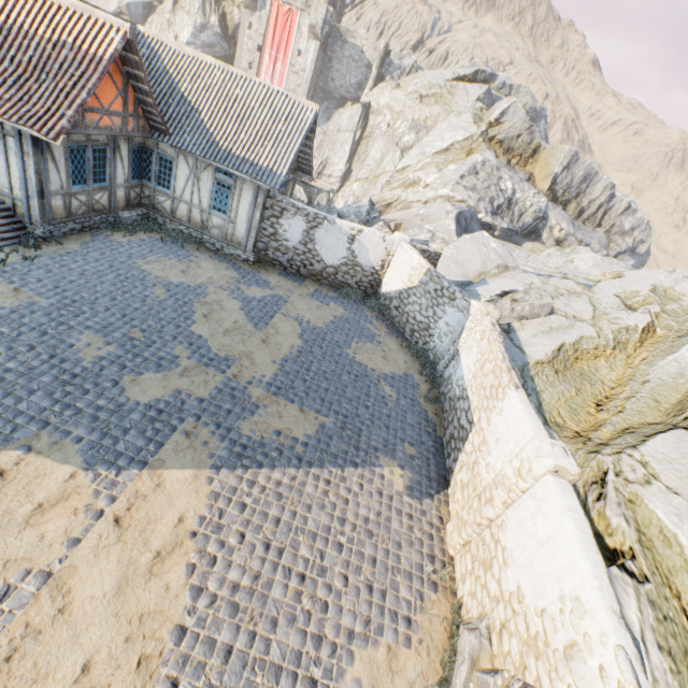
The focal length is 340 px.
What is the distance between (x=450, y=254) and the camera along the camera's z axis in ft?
52.5

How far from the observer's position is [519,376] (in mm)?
10430

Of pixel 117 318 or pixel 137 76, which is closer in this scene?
pixel 117 318

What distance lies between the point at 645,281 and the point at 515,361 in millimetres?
11407

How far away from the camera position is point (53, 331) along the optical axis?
8258 mm

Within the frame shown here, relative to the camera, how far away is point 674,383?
1002 cm

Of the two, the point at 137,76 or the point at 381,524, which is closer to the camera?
the point at 381,524

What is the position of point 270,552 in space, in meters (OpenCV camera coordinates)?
(-1.30, 3.68, 6.08)

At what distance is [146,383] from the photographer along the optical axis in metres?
8.02

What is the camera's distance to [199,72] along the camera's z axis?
1336cm

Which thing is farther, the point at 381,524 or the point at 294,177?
the point at 294,177

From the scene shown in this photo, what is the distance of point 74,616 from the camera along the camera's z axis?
4590 millimetres

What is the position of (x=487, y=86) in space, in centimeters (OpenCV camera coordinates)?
(1516, -2720, 3634)

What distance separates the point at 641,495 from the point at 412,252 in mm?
10946

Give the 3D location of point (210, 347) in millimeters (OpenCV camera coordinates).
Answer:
(-3809, 107, 9789)

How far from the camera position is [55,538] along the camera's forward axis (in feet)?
17.0

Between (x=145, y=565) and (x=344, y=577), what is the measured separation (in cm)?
328

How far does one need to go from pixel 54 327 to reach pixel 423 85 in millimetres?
42569

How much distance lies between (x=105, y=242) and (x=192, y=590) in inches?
470

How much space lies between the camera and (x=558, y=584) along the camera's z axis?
4707mm

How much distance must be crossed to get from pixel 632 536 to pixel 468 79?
47.1 metres

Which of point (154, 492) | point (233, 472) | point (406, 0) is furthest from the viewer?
point (406, 0)

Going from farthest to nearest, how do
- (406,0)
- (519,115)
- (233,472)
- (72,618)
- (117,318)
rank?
(406,0)
(519,115)
(117,318)
(233,472)
(72,618)
